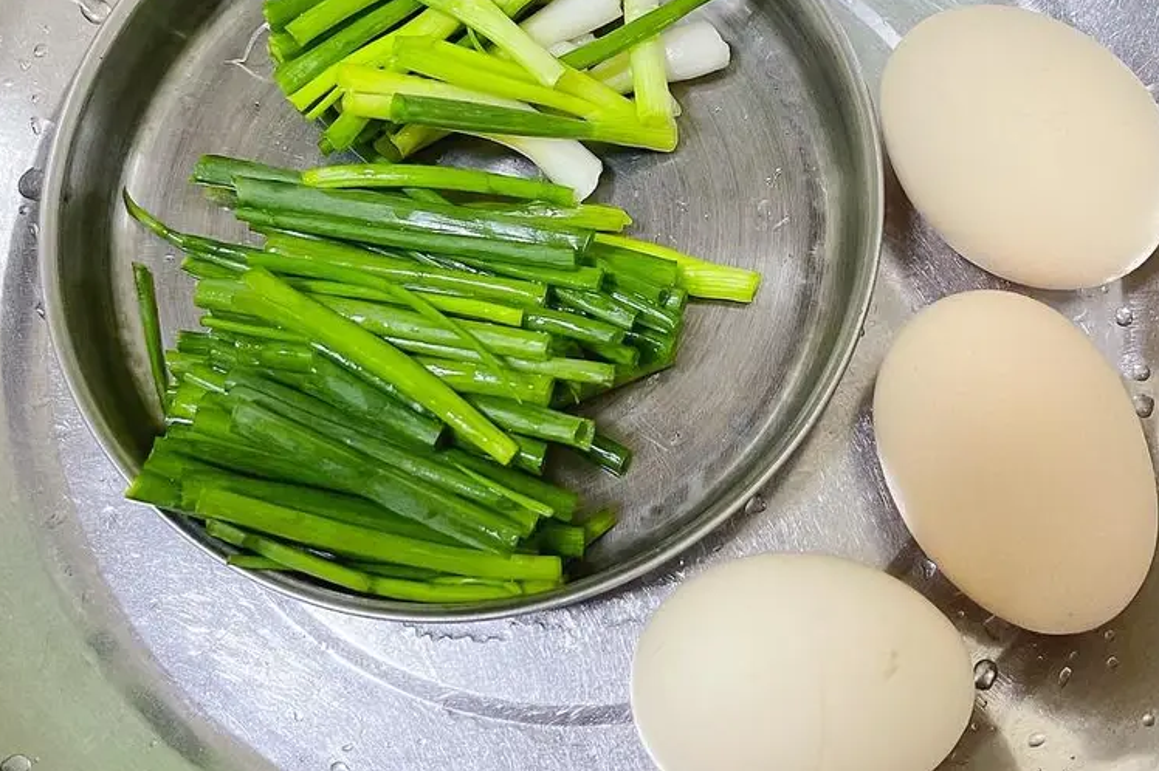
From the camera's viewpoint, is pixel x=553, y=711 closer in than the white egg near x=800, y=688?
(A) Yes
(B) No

(B) No

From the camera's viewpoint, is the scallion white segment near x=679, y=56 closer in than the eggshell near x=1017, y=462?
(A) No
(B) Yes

(A) No

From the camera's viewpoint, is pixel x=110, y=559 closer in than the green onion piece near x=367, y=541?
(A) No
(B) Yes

(A) No

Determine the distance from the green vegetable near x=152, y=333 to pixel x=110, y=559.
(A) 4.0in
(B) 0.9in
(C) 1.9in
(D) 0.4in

(C) 1.9in

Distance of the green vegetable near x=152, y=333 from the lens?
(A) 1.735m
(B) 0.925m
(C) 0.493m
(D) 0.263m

(D) 0.263m

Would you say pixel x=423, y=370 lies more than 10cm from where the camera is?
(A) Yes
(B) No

(A) Yes

